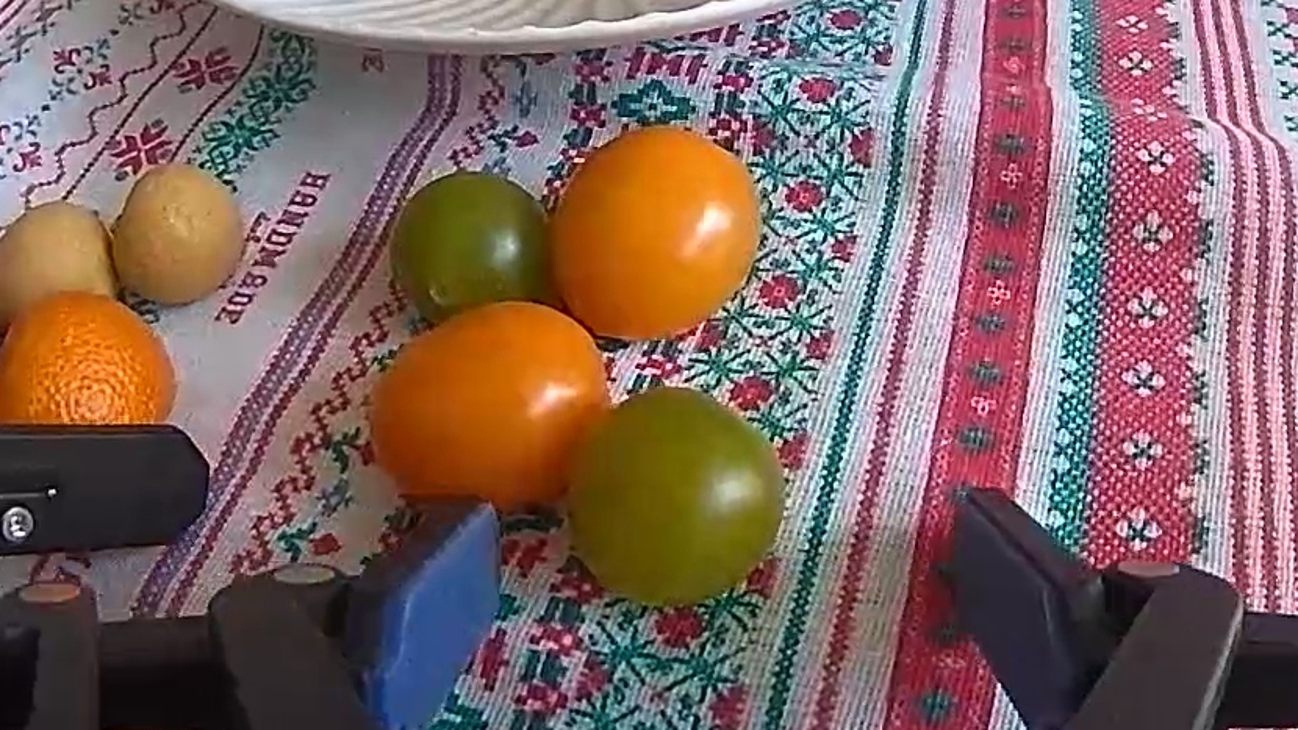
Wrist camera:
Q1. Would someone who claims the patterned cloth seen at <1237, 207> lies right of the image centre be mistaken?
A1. no

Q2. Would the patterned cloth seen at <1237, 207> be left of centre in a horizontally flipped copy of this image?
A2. yes

